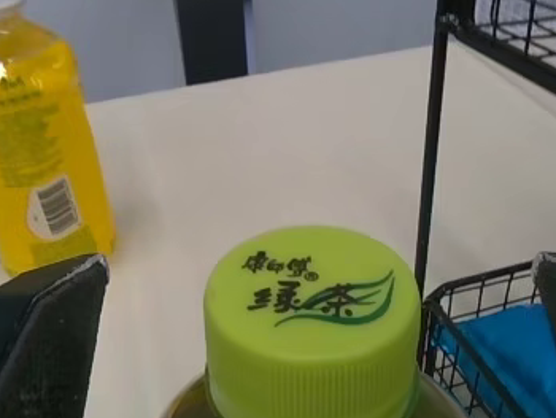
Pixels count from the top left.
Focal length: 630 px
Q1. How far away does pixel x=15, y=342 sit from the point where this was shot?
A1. 0.067 metres

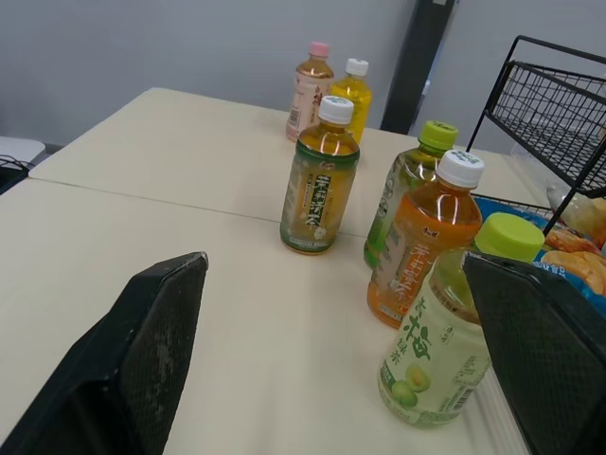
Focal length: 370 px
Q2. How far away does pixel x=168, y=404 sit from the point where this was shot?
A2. 0.072 metres

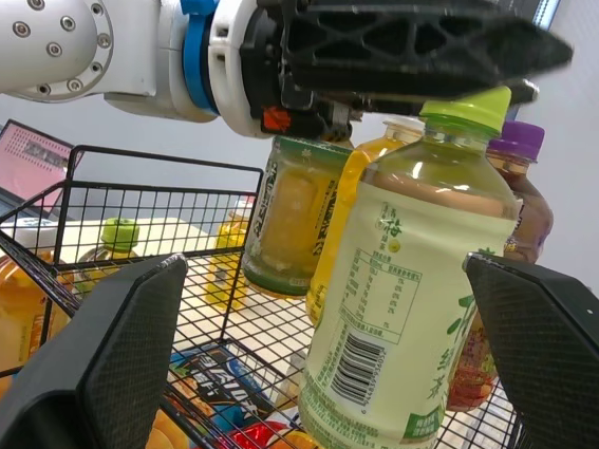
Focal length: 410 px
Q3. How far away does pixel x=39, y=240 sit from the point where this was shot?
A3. 0.289 metres

